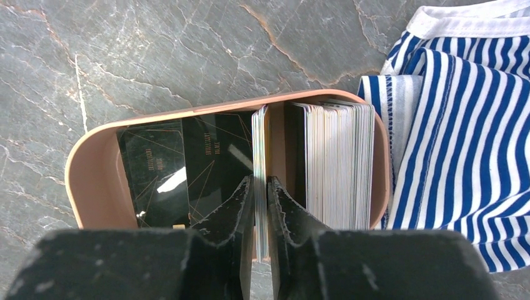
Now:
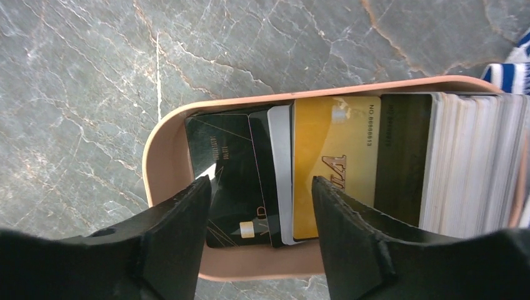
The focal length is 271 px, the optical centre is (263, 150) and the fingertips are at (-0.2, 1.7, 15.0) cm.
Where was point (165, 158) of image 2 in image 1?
[90, 173]
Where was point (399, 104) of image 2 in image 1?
[290, 113]
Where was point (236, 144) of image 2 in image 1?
[161, 155]
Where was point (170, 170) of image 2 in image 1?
[100, 182]
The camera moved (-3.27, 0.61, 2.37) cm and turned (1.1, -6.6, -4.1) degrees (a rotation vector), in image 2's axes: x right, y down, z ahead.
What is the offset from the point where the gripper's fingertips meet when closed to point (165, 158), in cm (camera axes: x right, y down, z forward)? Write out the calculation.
Match in image 1: (90, 173)
Lens distortion: small
Without the rotation = (90, 173) rotated by (-1.1, 6.6, 4.1) degrees = (130, 166)
Shift in x = 130 - 165 = -35 px
Pixels from centre = 130 - 263 = -133 px
Depth = (focal length * move right - pixels from centre * move ahead) / shift = (271 * (-3.27) - (-133) * 2.37) / (-35) = (-886.17 - (-315.21)) / (-35) = -570.96 / (-35) = 16.3 cm
Right of the camera = (x - centre x) * depth / focal length = (165 - 263) * 16.3 / 271 = -5.9 cm
Down from the camera = (y - centre y) * depth / focal length = (158 - 150) * 16.3 / 271 = 0.5 cm
From the fingertips = (right, down, depth) - fingertips = (-5.9, 0.5, 16.3) - (-0.2, 1.7, 15.0) = (-5.7, -1.2, 1.3) cm
Would the fingertips close on that exact spot? no
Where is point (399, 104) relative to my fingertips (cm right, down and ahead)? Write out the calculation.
Match in image 1: (290, 113)
Lens distortion: small
Without the rotation = (290, 113) rotated by (-1.1, 6.6, 4.1) degrees = (324, 121)
Shift in x = 324 - 399 = -75 px
Pixels from centre = 324 - 263 = 61 px
Depth = (focal length * move right - pixels from centre * move ahead) / shift = (271 * (-3.27) - 61 * 2.37) / (-75) = (-886.17 - 144.57) / (-75) = -1030.74 / (-75) = 13.7 cm
Right of the camera = (x - centre x) * depth / focal length = (399 - 263) * 13.7 / 271 = 6.9 cm
Down from the camera = (y - centre y) * depth / focal length = (104 - 150) * 13.7 / 271 = -2.3 cm
From the fingertips = (right, down, depth) - fingertips = (6.9, -2.3, 13.7) - (-0.2, 1.7, 15.0) = (7.1, -4.0, -1.3) cm
Would the fingertips close on that exact spot? no
